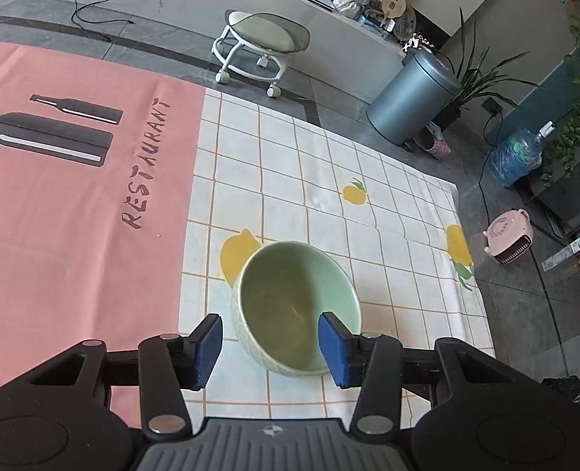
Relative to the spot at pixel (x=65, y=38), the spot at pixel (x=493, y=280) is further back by 20.1 inches.
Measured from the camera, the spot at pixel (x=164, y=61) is 39.8 inches away.
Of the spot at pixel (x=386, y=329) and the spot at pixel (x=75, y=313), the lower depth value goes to the spot at pixel (x=75, y=313).
